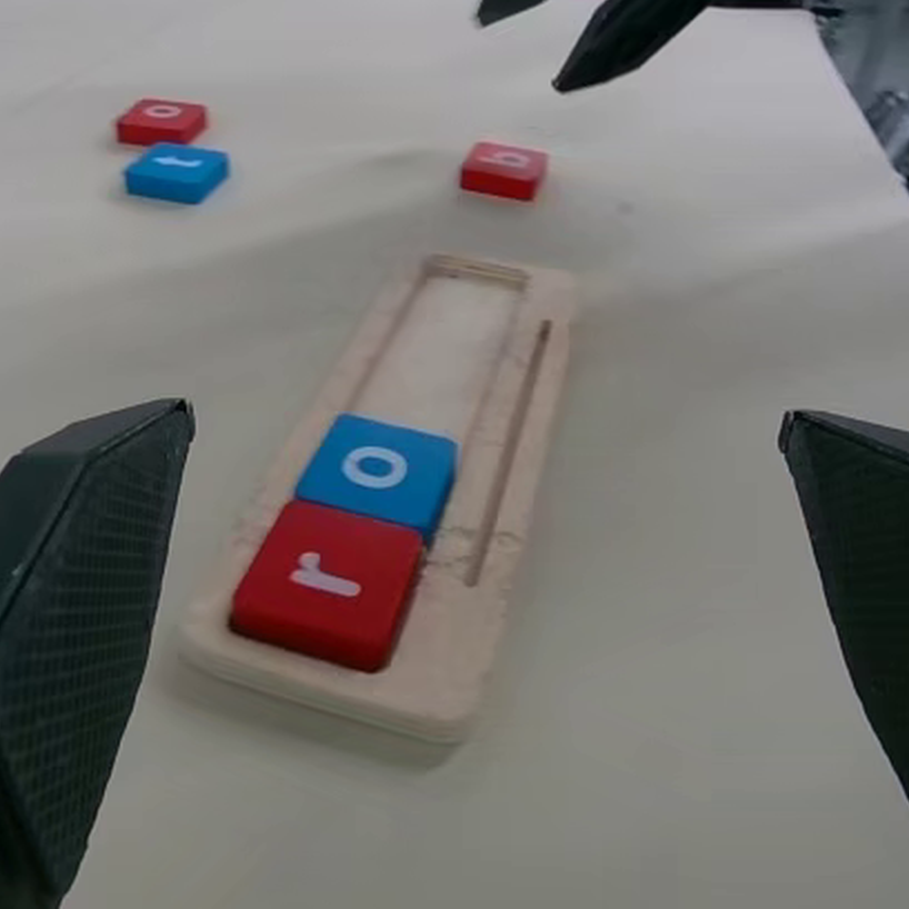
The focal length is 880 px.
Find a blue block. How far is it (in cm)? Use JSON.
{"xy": [374, 470], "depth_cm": 18.8}
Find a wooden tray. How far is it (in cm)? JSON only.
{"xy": [458, 352], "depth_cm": 24.6}
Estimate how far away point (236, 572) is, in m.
0.169
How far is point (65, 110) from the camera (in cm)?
39.3
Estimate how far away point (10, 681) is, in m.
0.059
